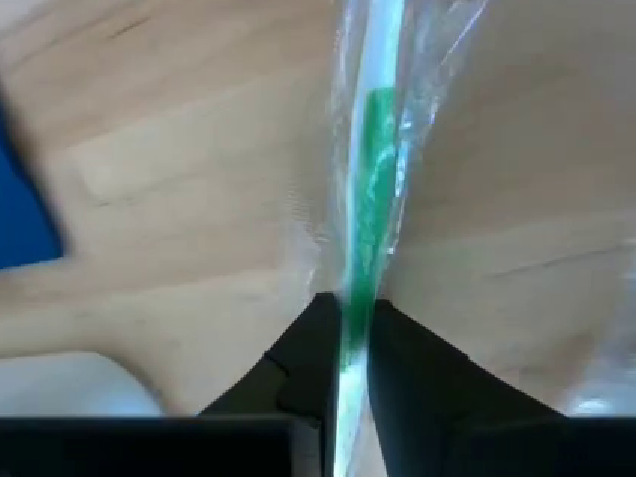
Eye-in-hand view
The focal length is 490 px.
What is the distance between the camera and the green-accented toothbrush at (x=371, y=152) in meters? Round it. 0.10m from the camera.
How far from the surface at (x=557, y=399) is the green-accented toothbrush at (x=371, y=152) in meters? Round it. Close to 0.07m.
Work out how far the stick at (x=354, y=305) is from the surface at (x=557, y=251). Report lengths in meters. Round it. Looks like 0.04m.
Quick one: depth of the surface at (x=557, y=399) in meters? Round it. Maybe 0.11m.
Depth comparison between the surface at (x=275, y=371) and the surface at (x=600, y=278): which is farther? That would be the surface at (x=600, y=278).
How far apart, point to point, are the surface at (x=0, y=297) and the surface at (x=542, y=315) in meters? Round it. Around 0.17m.
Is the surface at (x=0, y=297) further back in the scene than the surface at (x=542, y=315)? yes
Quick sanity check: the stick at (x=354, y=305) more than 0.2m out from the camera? no
